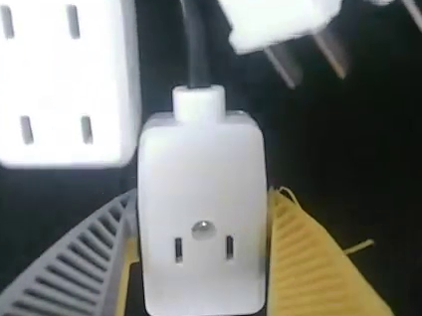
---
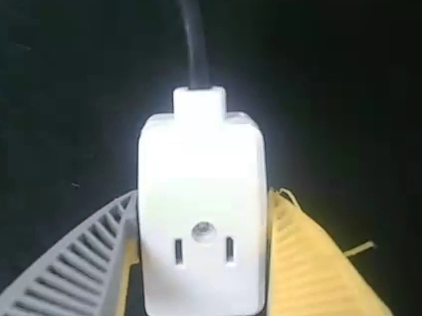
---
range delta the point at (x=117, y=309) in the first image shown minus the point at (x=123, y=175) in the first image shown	-2.0 cm
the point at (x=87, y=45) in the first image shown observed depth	8.1 cm
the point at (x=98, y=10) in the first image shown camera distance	7.8 cm
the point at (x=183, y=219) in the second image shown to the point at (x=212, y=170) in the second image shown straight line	1.4 cm
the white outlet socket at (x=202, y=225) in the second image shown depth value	11.8 cm
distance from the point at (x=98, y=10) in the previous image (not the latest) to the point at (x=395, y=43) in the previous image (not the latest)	6.4 cm
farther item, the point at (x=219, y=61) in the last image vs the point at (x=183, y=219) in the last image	the point at (x=219, y=61) in the last image
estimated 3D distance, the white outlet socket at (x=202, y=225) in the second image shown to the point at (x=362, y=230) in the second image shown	10.1 cm
